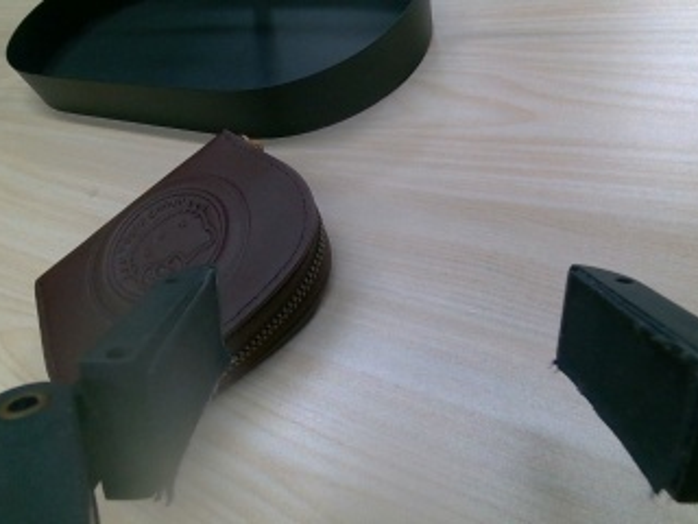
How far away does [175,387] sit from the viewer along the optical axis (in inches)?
2.95

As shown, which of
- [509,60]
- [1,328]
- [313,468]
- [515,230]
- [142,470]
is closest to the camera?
[142,470]

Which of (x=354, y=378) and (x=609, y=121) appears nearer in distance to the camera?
(x=354, y=378)

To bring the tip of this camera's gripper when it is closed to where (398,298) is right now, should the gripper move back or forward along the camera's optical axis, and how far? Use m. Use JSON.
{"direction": "forward", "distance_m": 0.060}

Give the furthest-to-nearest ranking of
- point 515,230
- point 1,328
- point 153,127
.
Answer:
point 153,127
point 1,328
point 515,230

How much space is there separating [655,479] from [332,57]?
247mm

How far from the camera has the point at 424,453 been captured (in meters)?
0.140

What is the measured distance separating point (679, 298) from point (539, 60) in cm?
13.4

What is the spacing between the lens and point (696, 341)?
0.067 metres

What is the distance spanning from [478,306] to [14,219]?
9.62 inches

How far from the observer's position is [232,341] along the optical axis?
5.86 inches

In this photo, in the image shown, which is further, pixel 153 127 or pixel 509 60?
pixel 153 127

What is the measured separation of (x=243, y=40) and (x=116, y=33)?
0.126 meters

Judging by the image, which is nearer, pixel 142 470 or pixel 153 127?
pixel 142 470

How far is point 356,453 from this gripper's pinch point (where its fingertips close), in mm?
61

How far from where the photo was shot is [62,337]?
0.523 feet

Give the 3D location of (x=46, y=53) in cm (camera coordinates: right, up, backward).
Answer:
(-22.5, 15.5, -35.0)

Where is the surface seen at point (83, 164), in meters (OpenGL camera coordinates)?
(-0.150, 0.055, -0.266)

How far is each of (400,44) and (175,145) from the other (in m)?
0.129

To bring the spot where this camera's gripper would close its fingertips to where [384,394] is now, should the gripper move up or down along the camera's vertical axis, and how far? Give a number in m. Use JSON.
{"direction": "down", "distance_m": 0.036}

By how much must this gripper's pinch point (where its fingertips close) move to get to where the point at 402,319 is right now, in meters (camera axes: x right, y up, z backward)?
(0.010, -0.014, -0.054)

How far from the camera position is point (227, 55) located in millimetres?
293

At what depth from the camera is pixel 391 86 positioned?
237mm

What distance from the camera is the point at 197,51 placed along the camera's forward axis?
0.307 metres

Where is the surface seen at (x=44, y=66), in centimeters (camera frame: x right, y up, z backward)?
(-22.4, 14.4, -34.5)

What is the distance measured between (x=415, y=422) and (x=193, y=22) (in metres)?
0.314

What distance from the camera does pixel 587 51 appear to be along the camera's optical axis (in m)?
0.221
